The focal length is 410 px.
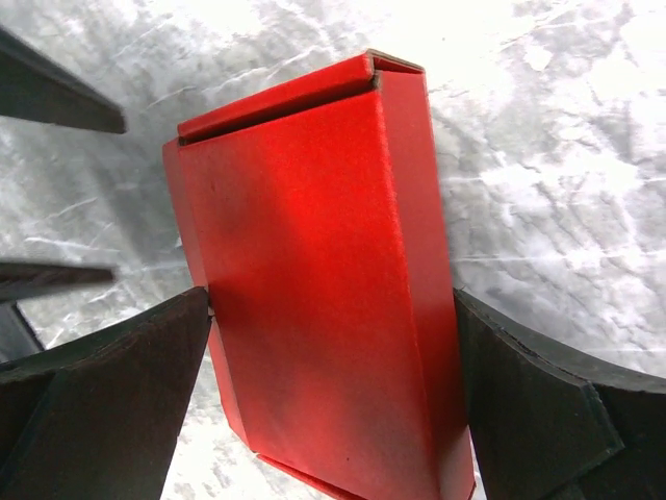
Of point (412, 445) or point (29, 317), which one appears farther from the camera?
point (29, 317)

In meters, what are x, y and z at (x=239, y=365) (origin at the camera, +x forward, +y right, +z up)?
(0.147, -0.036, -0.042)

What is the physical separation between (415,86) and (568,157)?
62 mm

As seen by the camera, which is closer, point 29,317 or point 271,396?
point 271,396

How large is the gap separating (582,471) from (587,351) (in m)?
0.091

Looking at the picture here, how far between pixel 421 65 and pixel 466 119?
2.3 centimetres

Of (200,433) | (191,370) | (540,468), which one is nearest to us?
(540,468)

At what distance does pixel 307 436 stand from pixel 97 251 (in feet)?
0.420

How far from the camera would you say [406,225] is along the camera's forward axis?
98 millimetres

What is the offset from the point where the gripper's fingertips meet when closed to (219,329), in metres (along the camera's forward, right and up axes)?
(0.000, -0.039, -0.012)

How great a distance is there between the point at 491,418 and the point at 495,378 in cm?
1.1

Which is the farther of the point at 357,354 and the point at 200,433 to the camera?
the point at 200,433

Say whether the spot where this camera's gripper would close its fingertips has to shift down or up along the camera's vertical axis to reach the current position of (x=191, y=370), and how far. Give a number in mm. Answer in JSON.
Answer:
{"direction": "down", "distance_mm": 21}

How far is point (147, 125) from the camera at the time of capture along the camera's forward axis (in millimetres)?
164

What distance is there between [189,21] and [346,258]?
4.40 inches

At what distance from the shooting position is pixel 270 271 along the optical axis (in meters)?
0.125

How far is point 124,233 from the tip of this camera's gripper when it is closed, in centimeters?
9.8

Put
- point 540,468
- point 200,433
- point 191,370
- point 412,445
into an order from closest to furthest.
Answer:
point 540,468 → point 412,445 → point 191,370 → point 200,433

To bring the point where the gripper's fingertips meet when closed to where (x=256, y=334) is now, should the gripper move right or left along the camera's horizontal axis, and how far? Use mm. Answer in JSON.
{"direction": "left", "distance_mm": 23}

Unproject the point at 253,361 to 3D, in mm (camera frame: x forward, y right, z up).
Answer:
(142, -30, -40)

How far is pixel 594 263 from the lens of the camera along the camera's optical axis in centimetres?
13.6

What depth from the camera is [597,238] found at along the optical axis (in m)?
0.134

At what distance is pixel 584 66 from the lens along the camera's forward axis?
123 millimetres

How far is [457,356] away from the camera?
11.8cm

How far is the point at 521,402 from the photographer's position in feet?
0.286

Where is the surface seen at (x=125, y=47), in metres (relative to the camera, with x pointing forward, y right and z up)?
(0.158, -0.084, 0.078)

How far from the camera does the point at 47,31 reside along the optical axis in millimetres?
164
